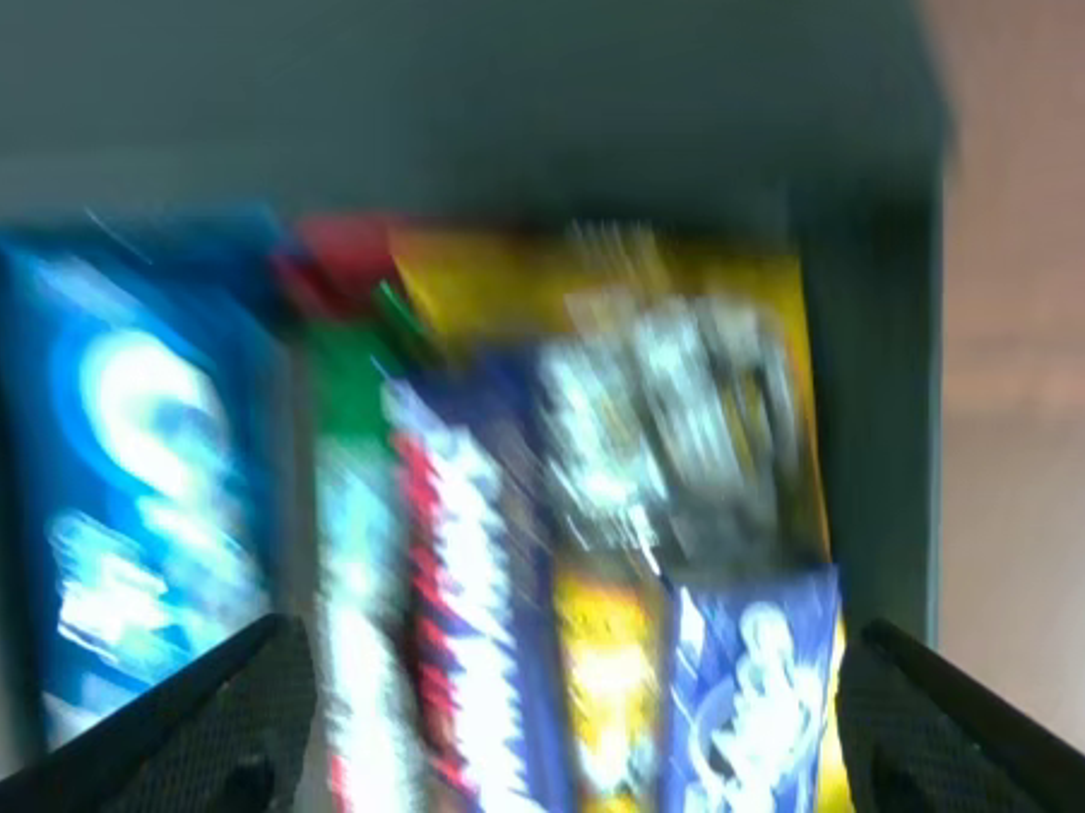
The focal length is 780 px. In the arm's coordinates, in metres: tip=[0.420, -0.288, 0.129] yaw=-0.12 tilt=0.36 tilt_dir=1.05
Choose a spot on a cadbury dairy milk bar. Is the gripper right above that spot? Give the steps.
Cadbury dairy milk bar: at (463, 417)
Spot straight below the gripper: (515, 498)
Error right in the image ≈ -0.011 m
Error up in the image ≈ 0.017 m
Image right, in the arm's axes = (cos(yaw), sin(yaw)) = (cos(-0.12), sin(-0.12)) = (0.993, -0.120)
Image up, in the arm's axes = (-sin(yaw), cos(yaw)) = (0.120, 0.993)
Move = error right * image right + error up * image up = -0.011 * (0.993, -0.120) + 0.017 * (0.120, 0.993) = (-0.009, 0.018) m
Goal = tip + move = (0.420, -0.288) + (-0.009, 0.018) = (0.411, -0.270) m
Distance to move = sqrt((-0.009)^2 + 0.018^2) = 0.02012 m
Lined up (within 0.02 m)? 0.02012 >= 0.02, so no
